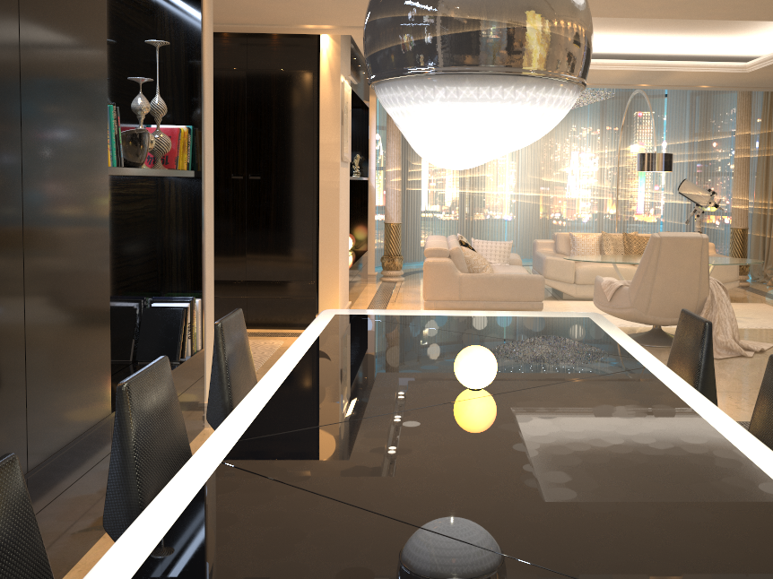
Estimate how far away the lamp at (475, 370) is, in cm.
230.3
